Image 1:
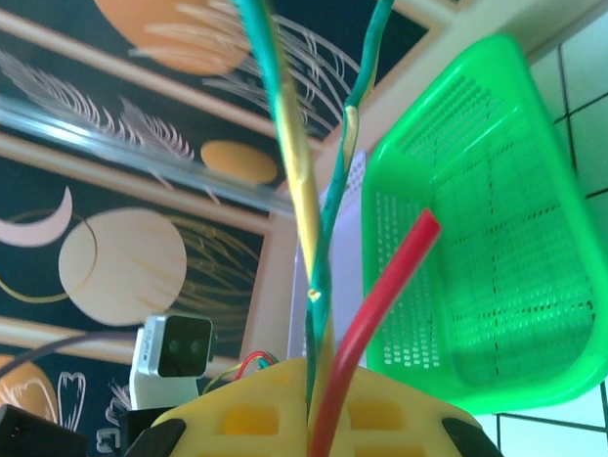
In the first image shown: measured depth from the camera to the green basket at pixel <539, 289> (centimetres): 37.3
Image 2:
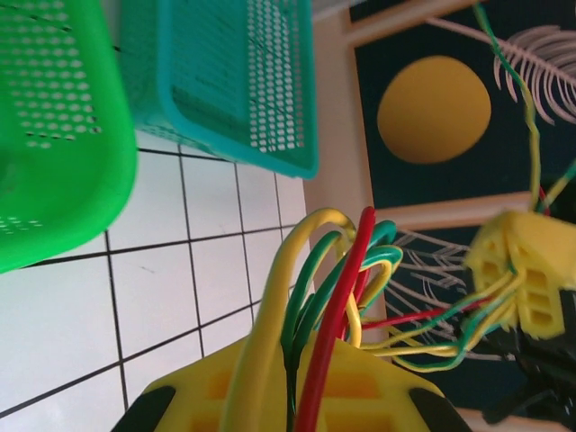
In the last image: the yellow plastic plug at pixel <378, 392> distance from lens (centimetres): 6.5
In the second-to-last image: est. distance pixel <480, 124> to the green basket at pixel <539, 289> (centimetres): 22.7
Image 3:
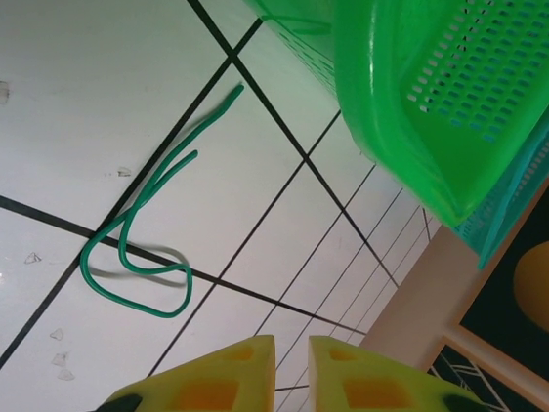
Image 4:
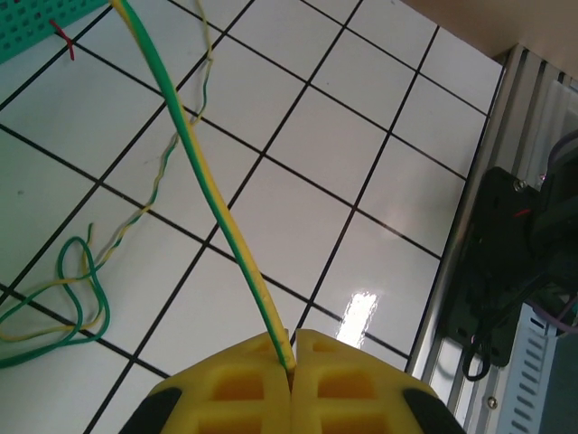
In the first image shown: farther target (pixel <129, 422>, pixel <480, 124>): pixel <480, 124>
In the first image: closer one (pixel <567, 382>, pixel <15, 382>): pixel <567, 382>
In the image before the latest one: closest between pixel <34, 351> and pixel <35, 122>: pixel <35, 122>
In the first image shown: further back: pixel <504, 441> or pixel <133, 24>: pixel <133, 24>
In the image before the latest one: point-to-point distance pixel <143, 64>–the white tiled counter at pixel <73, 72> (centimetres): 2.5
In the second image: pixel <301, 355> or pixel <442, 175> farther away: pixel <442, 175>
